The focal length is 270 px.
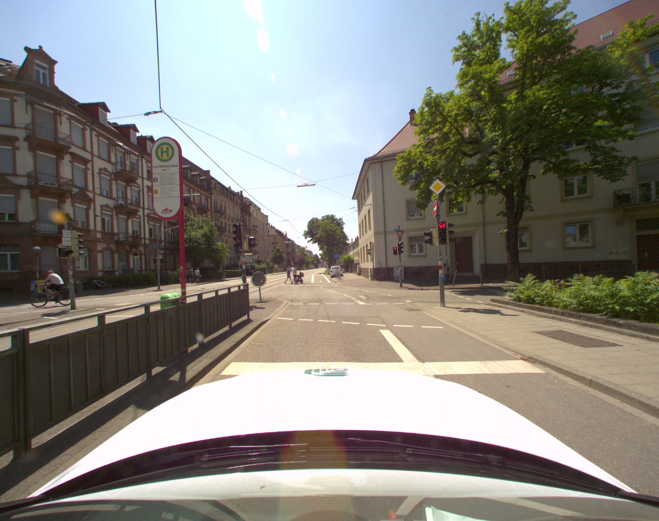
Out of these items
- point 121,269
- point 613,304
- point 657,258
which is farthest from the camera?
point 121,269

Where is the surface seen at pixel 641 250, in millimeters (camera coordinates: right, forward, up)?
(17607, 15788, 570)

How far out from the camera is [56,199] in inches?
855

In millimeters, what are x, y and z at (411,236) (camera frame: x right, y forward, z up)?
(6725, 22408, 1881)

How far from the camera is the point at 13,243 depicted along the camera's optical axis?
65.1 feet

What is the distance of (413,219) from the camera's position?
22275 millimetres

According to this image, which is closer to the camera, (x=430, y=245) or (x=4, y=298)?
(x=430, y=245)

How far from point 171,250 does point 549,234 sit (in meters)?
41.3

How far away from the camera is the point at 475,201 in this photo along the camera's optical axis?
66.9ft

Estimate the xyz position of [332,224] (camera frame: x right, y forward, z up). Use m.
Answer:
(0.38, 53.06, 6.86)

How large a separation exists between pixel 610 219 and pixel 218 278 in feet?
136

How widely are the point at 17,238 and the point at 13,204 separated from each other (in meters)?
2.55

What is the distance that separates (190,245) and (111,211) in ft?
28.9

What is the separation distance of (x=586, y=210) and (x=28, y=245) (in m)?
39.1

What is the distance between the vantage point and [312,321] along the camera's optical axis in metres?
7.59

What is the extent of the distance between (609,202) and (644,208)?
1.43m

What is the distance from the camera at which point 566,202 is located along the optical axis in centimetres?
1760

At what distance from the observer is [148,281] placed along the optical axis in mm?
26927

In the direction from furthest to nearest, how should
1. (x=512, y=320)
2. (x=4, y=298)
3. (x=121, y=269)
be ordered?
(x=121, y=269)
(x=4, y=298)
(x=512, y=320)

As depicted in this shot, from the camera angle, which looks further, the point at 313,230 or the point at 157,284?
the point at 313,230

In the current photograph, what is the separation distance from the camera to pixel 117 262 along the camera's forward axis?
2759cm

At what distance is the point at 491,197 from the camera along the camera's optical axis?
19.9 m
